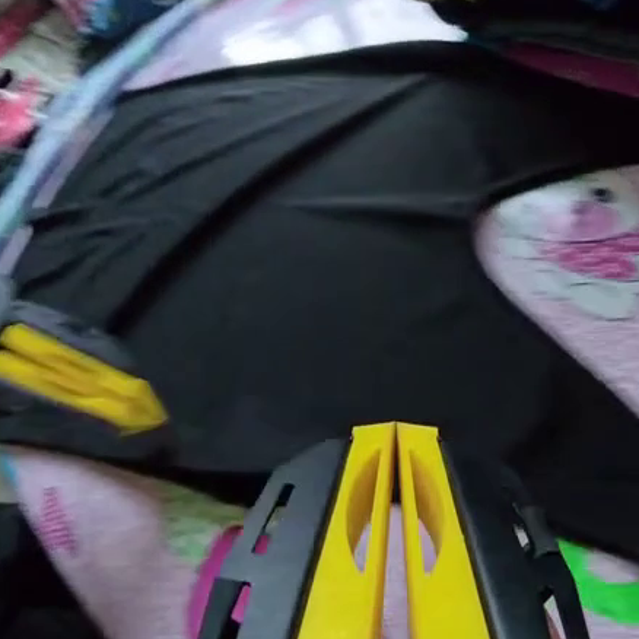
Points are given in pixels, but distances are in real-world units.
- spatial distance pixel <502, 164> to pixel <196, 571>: 403 millimeters.
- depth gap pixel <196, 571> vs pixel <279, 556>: 198 millimeters.
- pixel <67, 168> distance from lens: 938 millimeters.
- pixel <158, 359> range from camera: 386 millimeters.
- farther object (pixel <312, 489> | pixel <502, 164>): Pixel <502, 164>.
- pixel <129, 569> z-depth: 298 millimeters.
